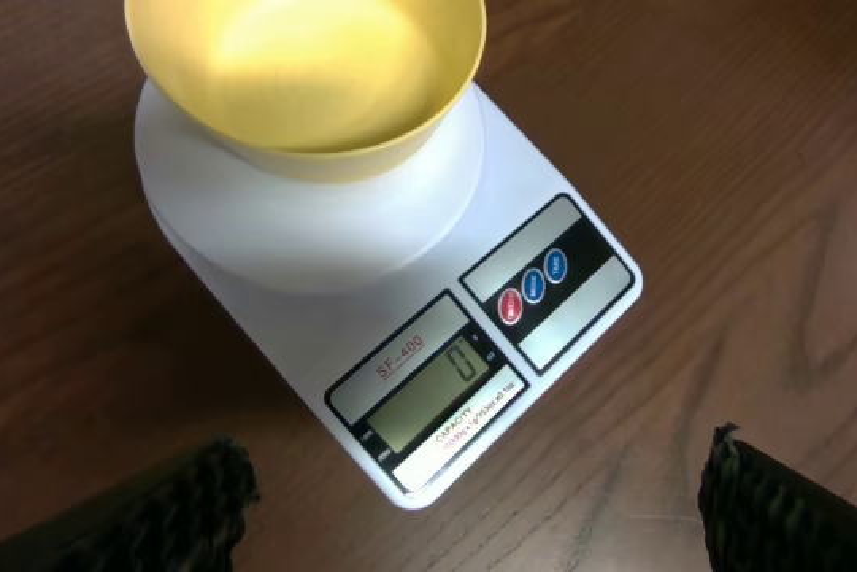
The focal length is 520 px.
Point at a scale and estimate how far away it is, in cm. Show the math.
Position in the image: (422, 285)
Edge pixels: (245, 332), (499, 111)
Apparent span = √((499 − 245)² + (332 − 111)²) = 337 px
Real span ≈ 15.0 cm
Depth = focal length × real span ÷ apparent span = 520 × 15.0 ÷ 337 = 23.1 cm
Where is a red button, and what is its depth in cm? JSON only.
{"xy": [511, 302], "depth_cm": 22.6}
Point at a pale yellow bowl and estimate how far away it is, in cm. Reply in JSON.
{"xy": [324, 81], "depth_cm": 21.3}
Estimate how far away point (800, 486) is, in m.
0.07
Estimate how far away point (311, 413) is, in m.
0.22
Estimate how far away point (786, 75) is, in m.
0.31
